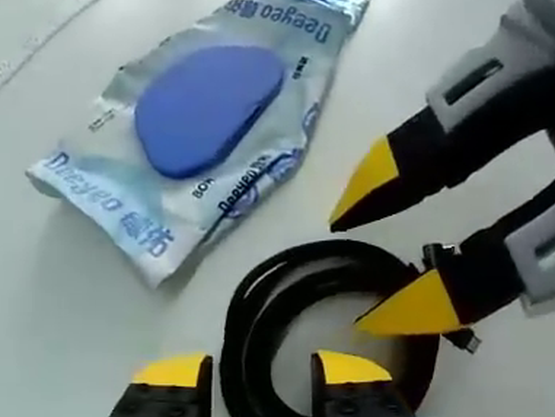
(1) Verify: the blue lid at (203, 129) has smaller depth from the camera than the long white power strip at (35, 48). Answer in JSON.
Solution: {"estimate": true}
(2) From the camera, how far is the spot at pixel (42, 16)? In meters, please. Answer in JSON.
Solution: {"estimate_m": 0.243}
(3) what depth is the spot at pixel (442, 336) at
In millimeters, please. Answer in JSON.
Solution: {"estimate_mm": 132}
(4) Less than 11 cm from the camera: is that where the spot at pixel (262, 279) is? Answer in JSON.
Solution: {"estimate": false}
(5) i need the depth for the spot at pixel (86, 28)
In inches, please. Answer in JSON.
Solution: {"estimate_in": 8.8}
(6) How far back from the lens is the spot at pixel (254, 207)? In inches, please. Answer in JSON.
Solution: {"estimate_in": 6.3}
